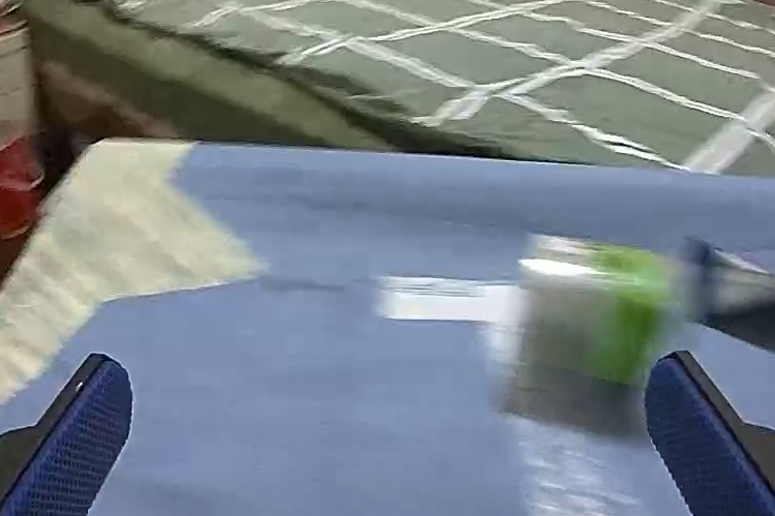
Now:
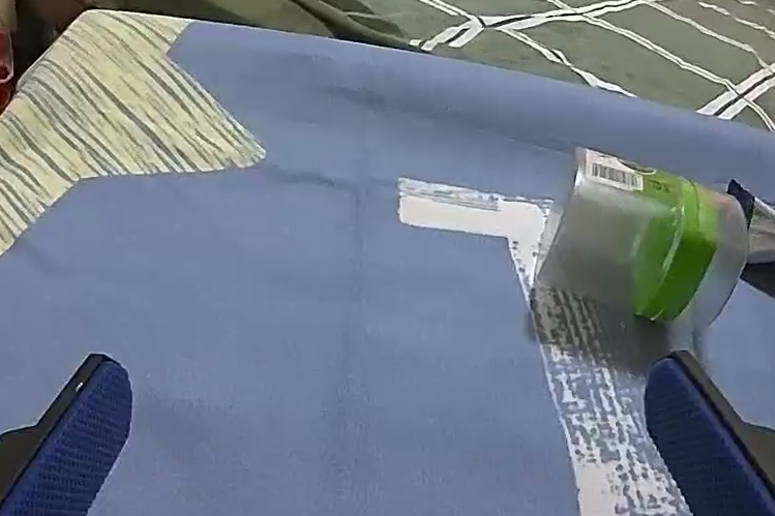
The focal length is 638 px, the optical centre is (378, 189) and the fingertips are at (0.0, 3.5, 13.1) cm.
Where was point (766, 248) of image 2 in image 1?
[733, 296]
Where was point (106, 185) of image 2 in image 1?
[125, 305]
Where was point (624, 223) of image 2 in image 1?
[577, 303]
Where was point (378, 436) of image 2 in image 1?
[361, 506]
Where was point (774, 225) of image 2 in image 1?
[740, 274]
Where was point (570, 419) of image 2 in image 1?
[536, 480]
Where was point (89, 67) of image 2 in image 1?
[105, 197]
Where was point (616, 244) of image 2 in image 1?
[572, 322]
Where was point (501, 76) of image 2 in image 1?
[475, 167]
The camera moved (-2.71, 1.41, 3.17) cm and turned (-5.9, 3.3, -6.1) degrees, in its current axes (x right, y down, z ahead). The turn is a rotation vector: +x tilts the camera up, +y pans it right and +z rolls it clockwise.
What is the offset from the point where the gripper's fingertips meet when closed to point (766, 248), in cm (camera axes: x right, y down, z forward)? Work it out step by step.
Match in image 1: (733, 296)
Lens distortion: too large to triangulate
Estimated depth ≈ 25.9 cm
Right of the camera ≈ 18.2 cm
Down from the camera ≈ 2.8 cm
Offset = (right, down, depth) − fingertips = (18.2, 2.8, 25.9) − (0.0, 3.5, 13.1) = (18.2, -0.7, 12.8) cm
Would the fingertips close on that exact spot? no
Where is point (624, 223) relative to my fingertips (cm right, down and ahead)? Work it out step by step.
Match in image 1: (577, 303)
Lens distortion: small
With the camera's turn undone = (577, 303) rotated by (5.9, -3.3, 6.1) degrees = (526, 253)
Parallax in x = 526 − 624 = -98 px
Pixels from centre = 526 − 378 = 148 px
Depth = (focal length × move right − pixels from centre × move ahead) ÷ parallax = (638 × (-2.71) − 148 × 3.17) ÷ (-98) = (-1728.98 − 469.16) ÷ (-98) = -2198.14 ÷ (-98) = 22.4 cm
Right of the camera ≈ 9.1 cm
Down from the camera ≈ 1.3 cm
Offset = (right, down, depth) − fingertips = (9.1, 1.3, 22.4) − (0.0, 3.5, 13.1) = (9.1, -2.2, 9.3) cm
Would the fingertips close on that exact spot? no
